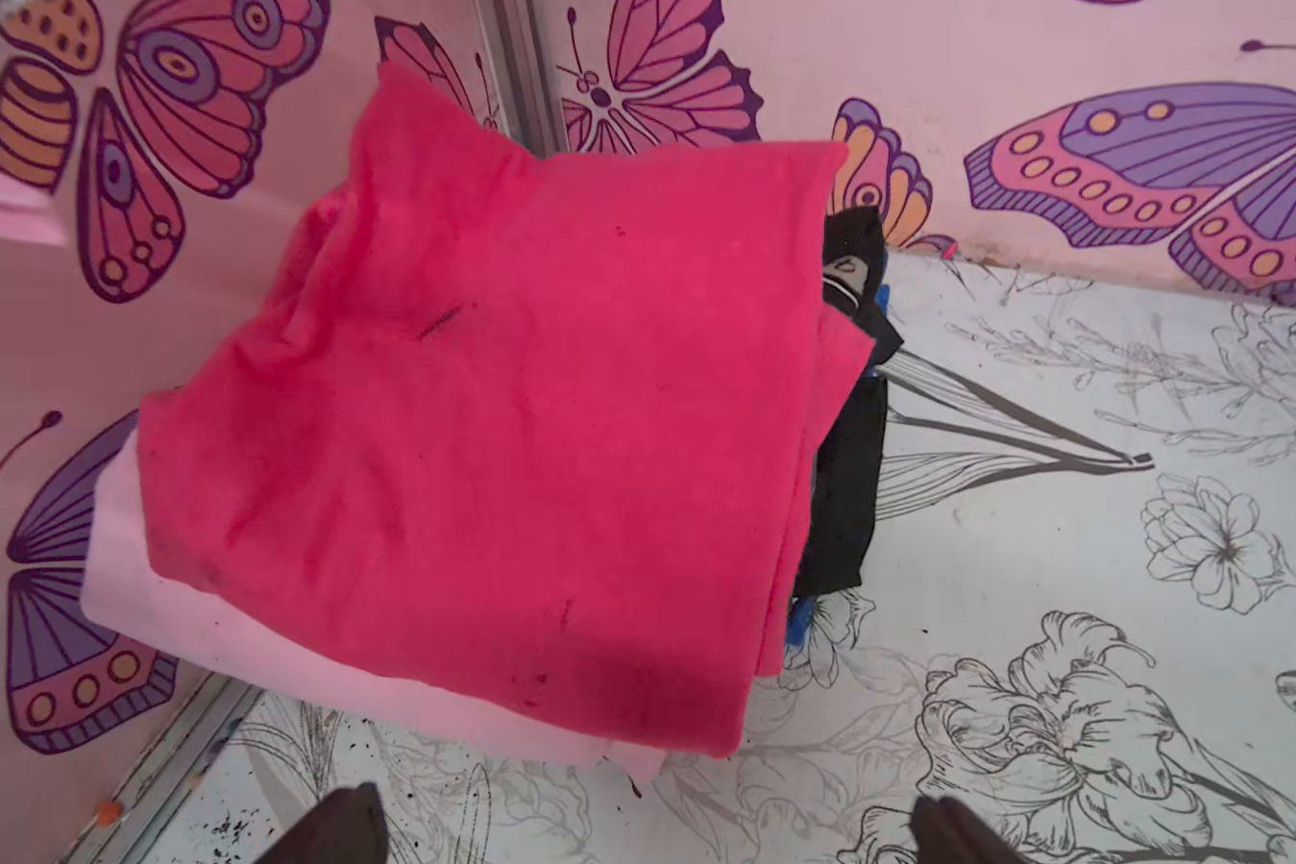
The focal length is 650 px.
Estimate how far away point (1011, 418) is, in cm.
32.7
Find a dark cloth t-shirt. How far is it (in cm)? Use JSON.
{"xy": [845, 484], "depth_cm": 27.7}
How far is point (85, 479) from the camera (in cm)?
26.2
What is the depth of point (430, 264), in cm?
26.2
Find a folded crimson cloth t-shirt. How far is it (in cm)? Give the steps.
Location: (513, 417)
Opposite edges: (238, 329), (812, 491)
Size in pixels = √((812 - 238)² + (491 - 329)²) = 596 px
Actual size ≈ 19.6 cm
Depth = focal length · actual size / size in pixels = 650 · 19.6 / 596 = 21.4 cm
